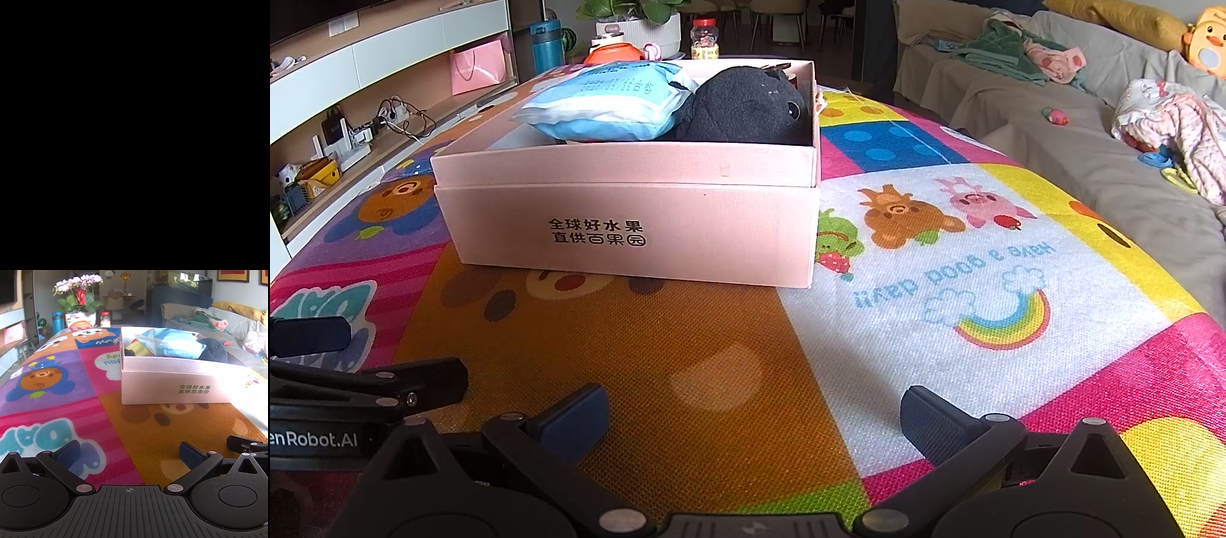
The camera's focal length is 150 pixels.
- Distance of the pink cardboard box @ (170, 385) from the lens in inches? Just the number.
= 7.6
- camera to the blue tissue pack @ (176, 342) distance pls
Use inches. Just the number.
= 7.6
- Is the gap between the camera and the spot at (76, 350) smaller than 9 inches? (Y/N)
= N
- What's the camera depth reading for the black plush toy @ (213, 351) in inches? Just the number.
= 8.4
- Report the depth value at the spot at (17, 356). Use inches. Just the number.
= 61.3
